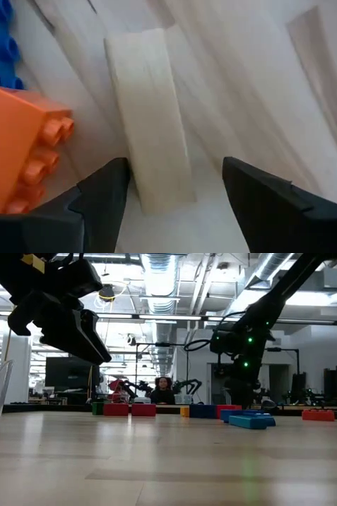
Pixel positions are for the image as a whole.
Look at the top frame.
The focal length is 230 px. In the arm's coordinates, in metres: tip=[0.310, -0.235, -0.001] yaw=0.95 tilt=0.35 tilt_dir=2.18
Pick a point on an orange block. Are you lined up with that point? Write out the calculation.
Orange block: at (5, 154)
Spot straight below the gripper: (179, 165)
Gap right in the image ≈ -0.064 m
Gap up in the image ≈ 0.011 m
Image right, in the arm's axes = (cos(yaw), sin(yaw)) = (cos(0.95), sin(0.95)) = (0.582, 0.813)
Image up, in the arm's axes = (-sin(yaw), cos(yaw)) = (-0.813, 0.582)
Move = gap right * image right + gap up * image up = -0.064 * (0.582, 0.813) + 0.011 * (-0.813, 0.582) = (-0.046, -0.046) m
New position = tip + move = (0.310, -0.235) + (-0.046, -0.046) = (0.264, -0.281) m
Length of the move = sqrt((-0.046)^2 + (-0.046)^2) = 0.065 m
Lined up (within 0.02 m)? 0.065 >= 0.02, so no
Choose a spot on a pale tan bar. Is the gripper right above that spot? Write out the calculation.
Pale tan bar: at (150, 119)
Spot straight below the gripper: (179, 165)
Gap right in the image ≈ -0.015 m
Gap up in the image ≈ 0.021 m
Image right, in the arm's axes = (cos(yaw), sin(yaw)) = (cos(0.95), sin(0.95)) = (0.582, 0.813)
Image up, in the arm's axes = (-sin(yaw), cos(yaw)) = (-0.813, 0.582)
Move = gap right * image right + gap up * image up = -0.015 * (0.582, 0.813) + 0.021 * (-0.813, 0.582) = (-0.026, 0.000) m
New position = tip + move = (0.310, -0.235) + (-0.026, 0.000) = (0.284, -0.235) m
Length of the move = sqrt((-0.026)^2 + 0.000^2) = 0.026 m
Lined up (within 0.02 m)? 0.026 >= 0.02, so no
